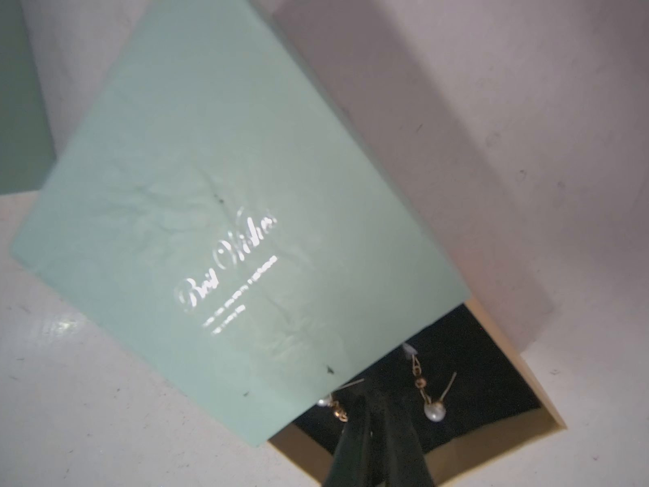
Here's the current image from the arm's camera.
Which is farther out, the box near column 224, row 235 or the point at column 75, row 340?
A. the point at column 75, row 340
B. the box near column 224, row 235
A
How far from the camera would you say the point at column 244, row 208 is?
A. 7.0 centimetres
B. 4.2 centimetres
A
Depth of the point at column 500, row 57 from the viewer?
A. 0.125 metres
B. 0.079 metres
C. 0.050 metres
B
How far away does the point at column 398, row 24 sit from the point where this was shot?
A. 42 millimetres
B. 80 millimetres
B
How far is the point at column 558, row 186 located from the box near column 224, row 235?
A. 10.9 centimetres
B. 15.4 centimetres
A
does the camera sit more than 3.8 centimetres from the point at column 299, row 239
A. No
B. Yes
B
